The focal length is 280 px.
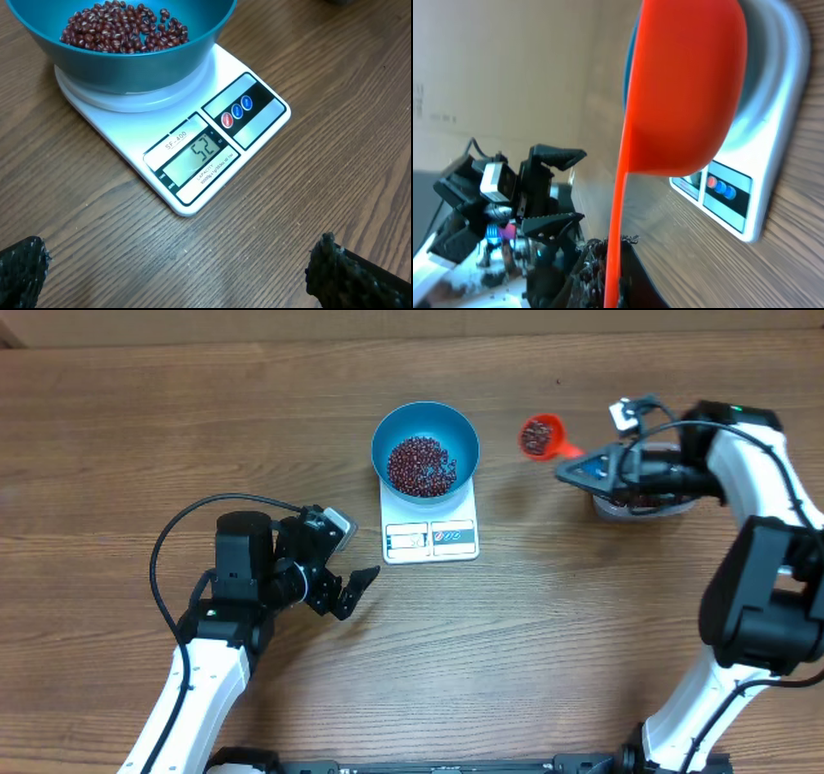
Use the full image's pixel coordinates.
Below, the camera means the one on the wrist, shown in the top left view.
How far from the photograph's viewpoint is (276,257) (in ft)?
0.737

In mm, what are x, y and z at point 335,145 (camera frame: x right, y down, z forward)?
(127, -8, 283)

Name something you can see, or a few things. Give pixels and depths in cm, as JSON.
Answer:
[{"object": "bowl", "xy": [123, 60], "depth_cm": 16.5}, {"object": "scale", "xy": [216, 145], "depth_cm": 24.1}]

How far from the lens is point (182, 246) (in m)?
0.216

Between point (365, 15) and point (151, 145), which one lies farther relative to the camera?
point (365, 15)

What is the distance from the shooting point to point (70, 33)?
231 mm

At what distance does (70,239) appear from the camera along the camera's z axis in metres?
0.204

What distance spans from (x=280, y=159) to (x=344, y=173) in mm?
61

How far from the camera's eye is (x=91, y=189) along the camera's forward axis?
0.735 feet

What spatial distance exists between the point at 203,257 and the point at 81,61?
164 millimetres

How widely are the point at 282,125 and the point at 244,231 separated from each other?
0.379ft

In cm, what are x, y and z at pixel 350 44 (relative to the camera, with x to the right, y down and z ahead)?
(17.6, -13.4, 35.5)

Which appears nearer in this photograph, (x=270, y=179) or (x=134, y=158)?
(x=134, y=158)

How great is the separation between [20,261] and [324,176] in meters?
0.249

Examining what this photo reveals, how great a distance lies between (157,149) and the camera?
0.743 ft

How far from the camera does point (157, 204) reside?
22.7cm

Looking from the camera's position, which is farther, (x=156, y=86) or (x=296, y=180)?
(x=296, y=180)

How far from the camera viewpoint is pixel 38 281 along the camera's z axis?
3.41 inches
